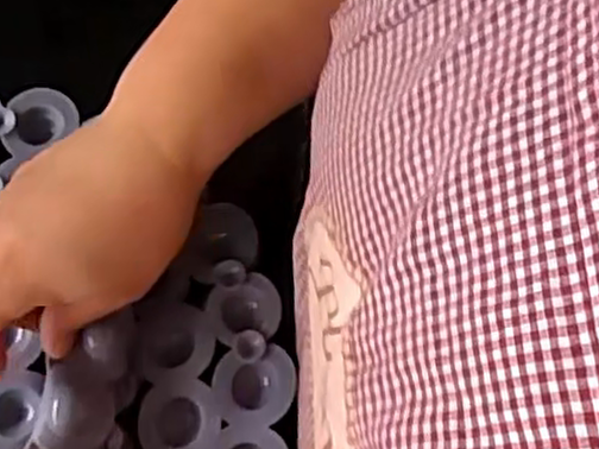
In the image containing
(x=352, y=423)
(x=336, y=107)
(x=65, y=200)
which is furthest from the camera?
(x=65, y=200)

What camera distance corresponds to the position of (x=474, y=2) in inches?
9.05

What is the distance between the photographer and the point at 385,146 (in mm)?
247

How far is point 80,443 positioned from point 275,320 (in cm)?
10.7

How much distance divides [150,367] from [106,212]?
103 mm

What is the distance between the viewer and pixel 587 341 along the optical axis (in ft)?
0.57

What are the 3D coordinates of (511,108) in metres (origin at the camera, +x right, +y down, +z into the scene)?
(0.051, -0.028, 0.204)

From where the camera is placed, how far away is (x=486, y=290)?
0.20 m

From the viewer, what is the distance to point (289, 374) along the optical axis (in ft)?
1.38

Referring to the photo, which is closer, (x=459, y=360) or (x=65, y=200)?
(x=459, y=360)

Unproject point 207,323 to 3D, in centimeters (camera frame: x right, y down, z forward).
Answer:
(-4.6, 4.9, 43.0)

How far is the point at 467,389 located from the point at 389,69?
0.10m

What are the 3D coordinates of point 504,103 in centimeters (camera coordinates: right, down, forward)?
(5.0, -3.0, 20.7)

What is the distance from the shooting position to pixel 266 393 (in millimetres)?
418

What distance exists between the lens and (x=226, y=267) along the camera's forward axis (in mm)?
435

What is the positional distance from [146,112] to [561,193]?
21.3 cm

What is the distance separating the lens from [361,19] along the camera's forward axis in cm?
27.9

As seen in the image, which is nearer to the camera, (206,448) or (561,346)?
(561,346)

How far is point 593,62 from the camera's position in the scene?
0.608 ft

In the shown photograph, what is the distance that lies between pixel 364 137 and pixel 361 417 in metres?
0.08

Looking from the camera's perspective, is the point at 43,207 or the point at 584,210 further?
the point at 43,207

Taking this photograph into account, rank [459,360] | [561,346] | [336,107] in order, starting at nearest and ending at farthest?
[561,346]
[459,360]
[336,107]

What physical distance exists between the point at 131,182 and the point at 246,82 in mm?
65
